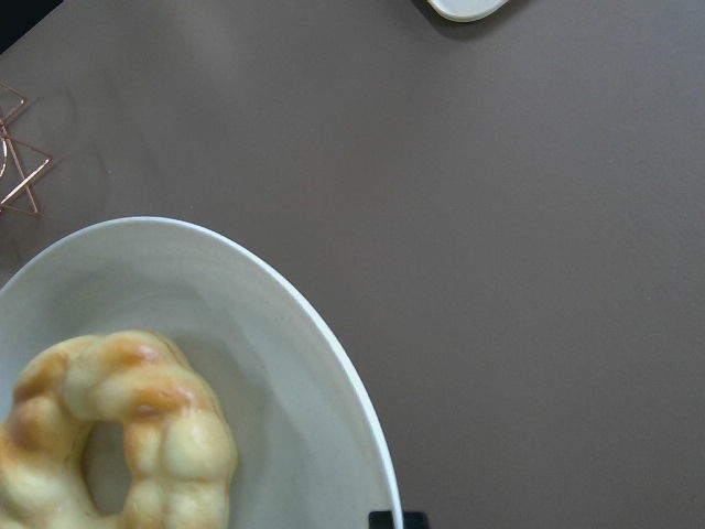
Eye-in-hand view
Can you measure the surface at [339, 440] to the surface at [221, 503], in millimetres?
46 millimetres.
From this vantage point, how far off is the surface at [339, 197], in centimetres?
41.4 centimetres.
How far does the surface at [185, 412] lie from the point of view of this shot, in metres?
0.156 metres.
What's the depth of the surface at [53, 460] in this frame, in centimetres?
17.9 centimetres.
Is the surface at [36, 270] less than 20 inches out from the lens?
Yes.
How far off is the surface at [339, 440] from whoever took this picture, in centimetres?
14.0 centimetres.
